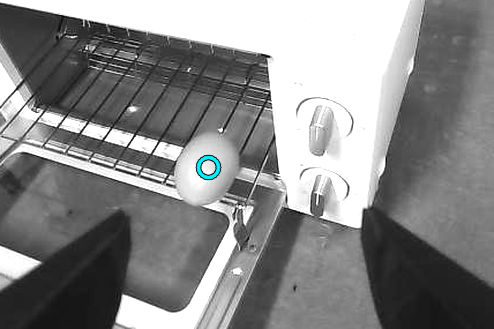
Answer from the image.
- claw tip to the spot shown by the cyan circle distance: 24.0 cm
